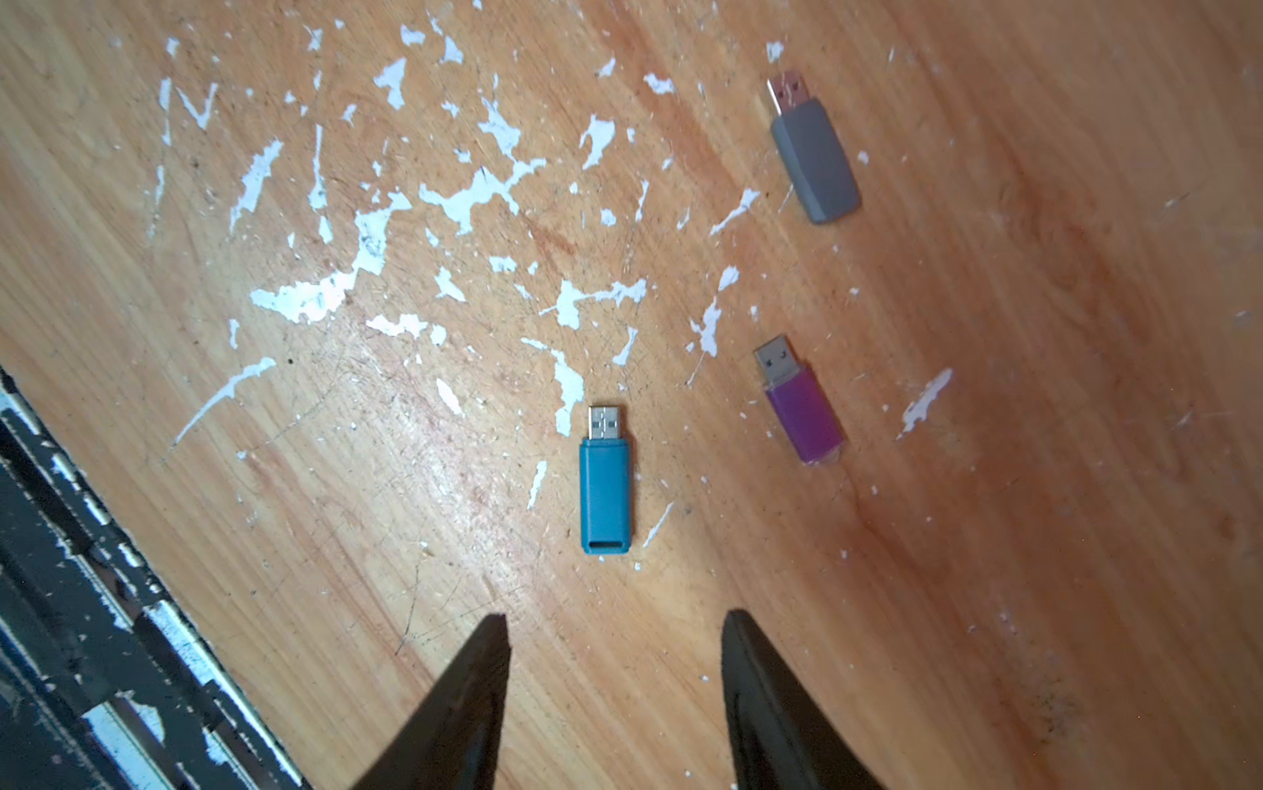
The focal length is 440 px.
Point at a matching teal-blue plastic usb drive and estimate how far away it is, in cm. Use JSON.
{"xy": [604, 492], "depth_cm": 17.4}
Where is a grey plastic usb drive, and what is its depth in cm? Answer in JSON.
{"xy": [812, 161], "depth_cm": 17.0}
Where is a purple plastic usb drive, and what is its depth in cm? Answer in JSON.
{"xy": [804, 409], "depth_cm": 17.3}
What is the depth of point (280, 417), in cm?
17.9
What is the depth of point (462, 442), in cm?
18.0
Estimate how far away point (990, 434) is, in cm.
18.2
